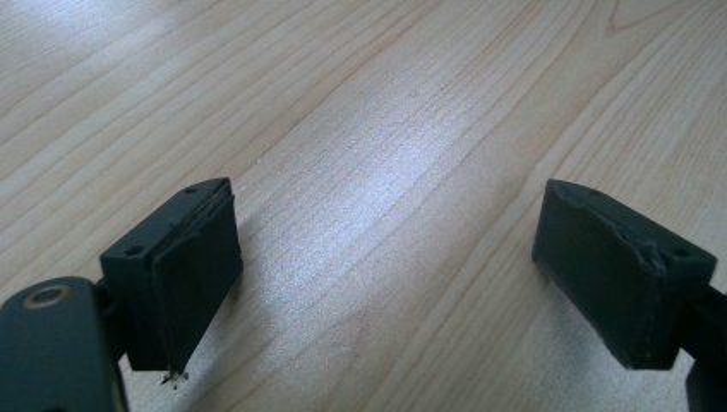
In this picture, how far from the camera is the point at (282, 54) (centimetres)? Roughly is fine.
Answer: 13 cm.
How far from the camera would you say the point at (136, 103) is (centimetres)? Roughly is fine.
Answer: 12 cm.
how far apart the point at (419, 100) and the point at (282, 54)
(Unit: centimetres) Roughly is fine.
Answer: 5 cm.
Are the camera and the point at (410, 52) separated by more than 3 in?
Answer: Yep.
